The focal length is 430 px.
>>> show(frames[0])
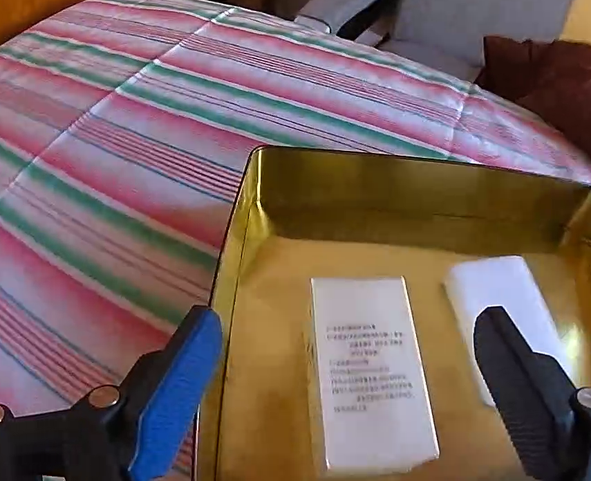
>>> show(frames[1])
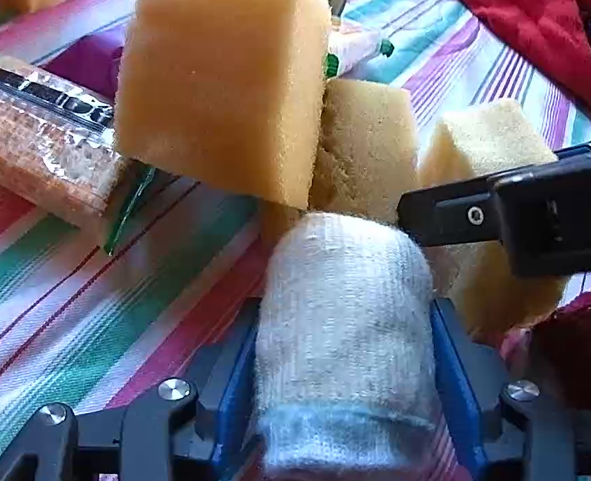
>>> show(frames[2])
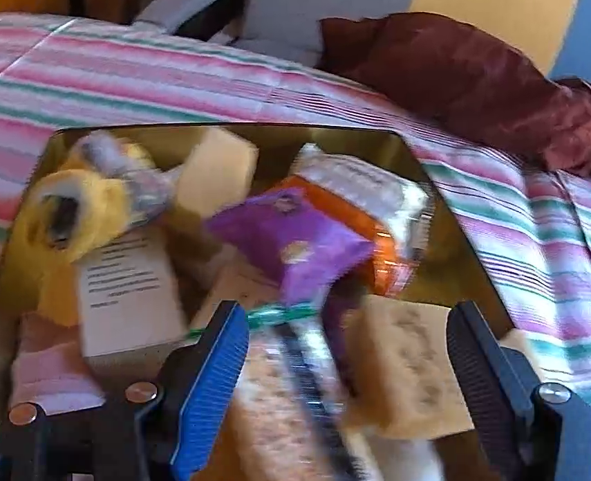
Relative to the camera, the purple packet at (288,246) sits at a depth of 19.2 cm.
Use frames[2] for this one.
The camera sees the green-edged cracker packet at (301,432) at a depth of 14.8 cm.
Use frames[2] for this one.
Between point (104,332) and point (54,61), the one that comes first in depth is point (104,332).
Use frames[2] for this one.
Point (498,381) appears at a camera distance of 7.8 cm.
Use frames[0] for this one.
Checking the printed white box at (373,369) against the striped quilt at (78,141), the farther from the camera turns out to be the striped quilt.
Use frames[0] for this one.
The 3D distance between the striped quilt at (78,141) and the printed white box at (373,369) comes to 30.7 cm.
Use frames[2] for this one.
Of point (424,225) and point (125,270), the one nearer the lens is point (125,270).
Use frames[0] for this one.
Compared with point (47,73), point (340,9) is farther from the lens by 20.5 cm.
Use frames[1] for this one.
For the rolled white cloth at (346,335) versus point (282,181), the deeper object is point (282,181).
